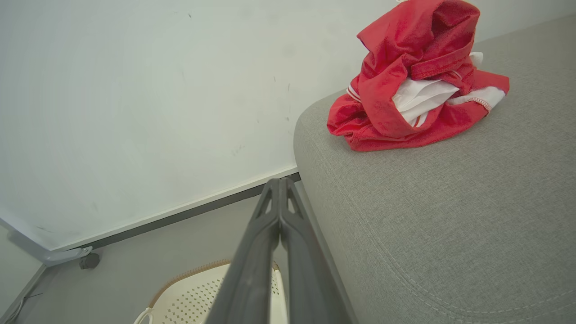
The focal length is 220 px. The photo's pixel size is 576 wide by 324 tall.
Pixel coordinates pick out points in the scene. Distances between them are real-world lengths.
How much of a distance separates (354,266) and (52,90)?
85.2 cm

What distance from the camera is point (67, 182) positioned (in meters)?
0.709

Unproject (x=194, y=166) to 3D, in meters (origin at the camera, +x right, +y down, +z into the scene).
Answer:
(-0.320, -0.039, 0.742)

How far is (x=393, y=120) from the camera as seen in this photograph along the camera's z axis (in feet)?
0.846

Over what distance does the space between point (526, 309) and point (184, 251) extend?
0.815 meters

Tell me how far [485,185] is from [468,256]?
78 mm

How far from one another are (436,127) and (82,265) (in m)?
1.136

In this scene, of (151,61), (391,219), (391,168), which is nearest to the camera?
(391,219)

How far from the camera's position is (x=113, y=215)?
2.644 feet

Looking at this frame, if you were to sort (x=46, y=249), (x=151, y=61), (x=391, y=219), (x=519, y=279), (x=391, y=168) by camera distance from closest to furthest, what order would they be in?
(x=519, y=279), (x=391, y=219), (x=391, y=168), (x=151, y=61), (x=46, y=249)

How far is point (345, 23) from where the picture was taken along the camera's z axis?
1.869ft

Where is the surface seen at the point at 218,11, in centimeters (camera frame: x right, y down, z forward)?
(-17.3, -40.2, 52.3)

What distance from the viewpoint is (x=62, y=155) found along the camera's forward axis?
2.156 ft

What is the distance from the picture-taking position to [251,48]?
1.887 feet

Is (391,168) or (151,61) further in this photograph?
(151,61)

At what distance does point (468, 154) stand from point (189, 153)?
2.324 ft

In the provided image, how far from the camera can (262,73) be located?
61.3cm

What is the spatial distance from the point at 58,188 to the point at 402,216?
1.031 metres

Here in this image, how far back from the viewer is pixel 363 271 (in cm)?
25.3

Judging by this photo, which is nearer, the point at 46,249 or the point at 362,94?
the point at 362,94

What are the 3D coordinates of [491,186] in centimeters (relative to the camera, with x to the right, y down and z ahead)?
(19.8, 0.8, 21.0)

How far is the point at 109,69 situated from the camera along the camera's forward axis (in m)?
0.556

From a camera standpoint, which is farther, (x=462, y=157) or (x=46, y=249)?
(x=46, y=249)
